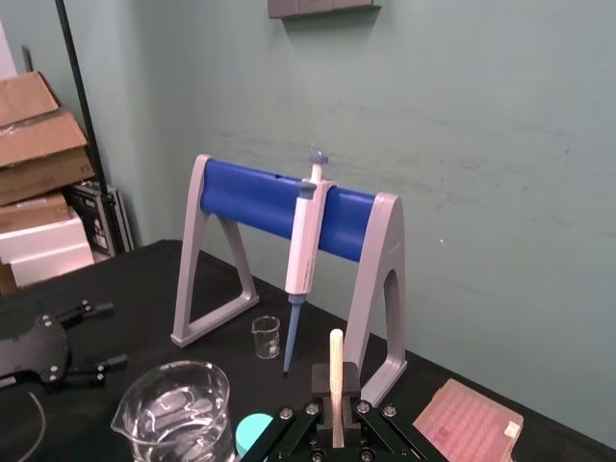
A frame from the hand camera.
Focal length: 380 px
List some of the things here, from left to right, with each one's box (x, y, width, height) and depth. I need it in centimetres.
- cardboard box: [0, 192, 70, 42]; 154.9 cm
- white box: [0, 209, 88, 55]; 148.3 cm
- cardboard box: [0, 72, 93, 134]; 151.4 cm
- cardboard box: [0, 264, 17, 31]; 180.0 cm
- white box: [11, 244, 82, 43]; 152.8 cm
- small glass beaker: [111, 361, 124, 101]; 34.7 cm
- blue and gray pipette stand: [171, 155, 235, 250]; 36.7 cm
- teal round lid: [236, 414, 36, 42]; 30.0 cm
- small glass beaker: [251, 316, 29, 43]; 56.3 cm
- white and blue pipette: [283, 151, 52, 224]; 38.4 cm

